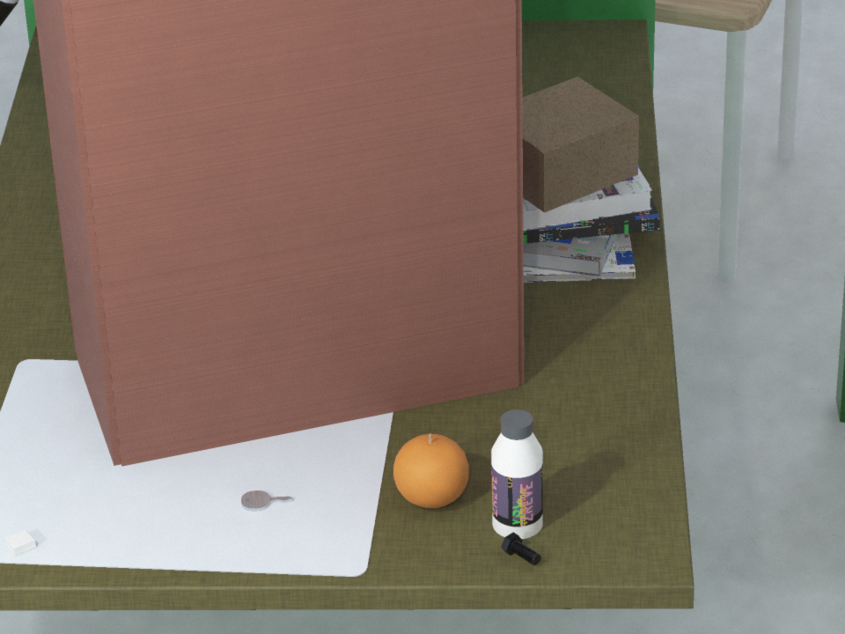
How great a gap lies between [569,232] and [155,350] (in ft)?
1.78

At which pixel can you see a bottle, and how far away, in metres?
(517, 477), 2.589 metres

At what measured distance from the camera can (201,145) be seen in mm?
2566

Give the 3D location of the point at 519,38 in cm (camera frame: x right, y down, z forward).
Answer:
(9.1, -26.2, 260.8)

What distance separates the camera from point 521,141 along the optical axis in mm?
2672

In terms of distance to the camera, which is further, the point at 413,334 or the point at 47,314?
the point at 47,314

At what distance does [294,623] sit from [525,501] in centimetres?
104.0

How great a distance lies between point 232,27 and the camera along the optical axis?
250.8cm

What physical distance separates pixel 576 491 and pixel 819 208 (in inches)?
70.43

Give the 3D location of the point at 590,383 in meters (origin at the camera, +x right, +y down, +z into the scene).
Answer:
(0.171, 0.068, 2.835)

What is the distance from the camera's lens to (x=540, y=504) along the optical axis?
2.62 meters

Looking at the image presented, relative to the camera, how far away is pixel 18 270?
9.960 feet

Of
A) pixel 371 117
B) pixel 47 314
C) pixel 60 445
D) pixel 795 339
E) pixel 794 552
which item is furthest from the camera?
pixel 795 339

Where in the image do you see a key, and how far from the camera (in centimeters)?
[260,500], 268.2 centimeters

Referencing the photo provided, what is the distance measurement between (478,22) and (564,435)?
441 millimetres

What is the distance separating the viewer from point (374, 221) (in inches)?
105.04

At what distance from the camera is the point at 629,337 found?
9.514 ft

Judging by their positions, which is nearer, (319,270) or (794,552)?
(319,270)

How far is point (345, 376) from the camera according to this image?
275.9cm
